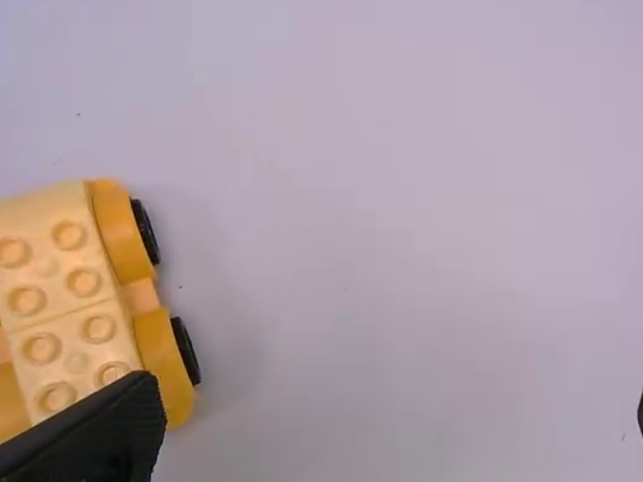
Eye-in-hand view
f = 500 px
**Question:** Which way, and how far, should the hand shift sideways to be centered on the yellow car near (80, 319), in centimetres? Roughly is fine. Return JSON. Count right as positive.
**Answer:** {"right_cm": -10}

